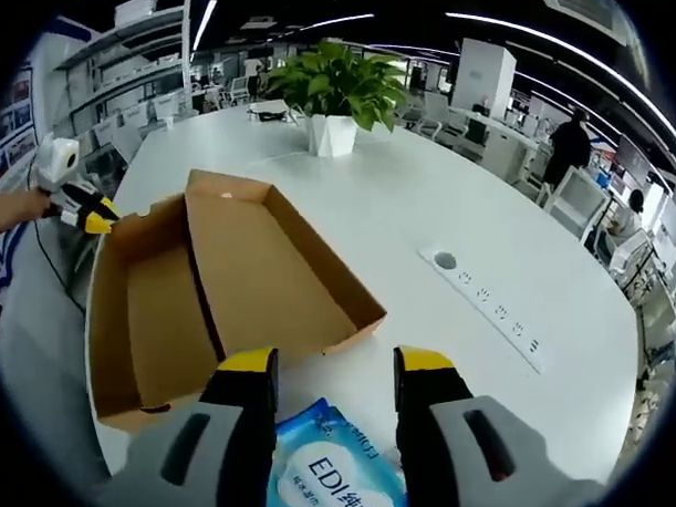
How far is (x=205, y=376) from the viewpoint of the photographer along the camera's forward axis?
203 mm

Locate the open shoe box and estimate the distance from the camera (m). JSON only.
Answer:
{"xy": [235, 285], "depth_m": 0.211}

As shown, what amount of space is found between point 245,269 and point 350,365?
156 millimetres

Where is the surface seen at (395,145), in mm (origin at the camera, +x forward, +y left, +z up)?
(743, -204, 380)

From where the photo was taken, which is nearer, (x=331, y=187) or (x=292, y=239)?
(x=292, y=239)

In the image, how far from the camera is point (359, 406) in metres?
0.203

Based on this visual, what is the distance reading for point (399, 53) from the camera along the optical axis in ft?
13.584

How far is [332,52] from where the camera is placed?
1.292 ft

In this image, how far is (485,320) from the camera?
0.916 ft

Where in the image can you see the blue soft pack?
(334, 473)

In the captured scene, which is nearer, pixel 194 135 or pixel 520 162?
pixel 194 135

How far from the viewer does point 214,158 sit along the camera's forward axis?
59.9 centimetres

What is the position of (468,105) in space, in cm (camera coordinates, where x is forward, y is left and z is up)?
(370.7, -284.4, 316.9)

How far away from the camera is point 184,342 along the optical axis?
22.6 cm

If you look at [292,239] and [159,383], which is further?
[292,239]

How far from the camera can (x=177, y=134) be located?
862 millimetres

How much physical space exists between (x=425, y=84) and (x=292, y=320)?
624.3 cm

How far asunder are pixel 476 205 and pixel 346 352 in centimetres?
48.4

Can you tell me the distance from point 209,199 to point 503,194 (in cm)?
77.6
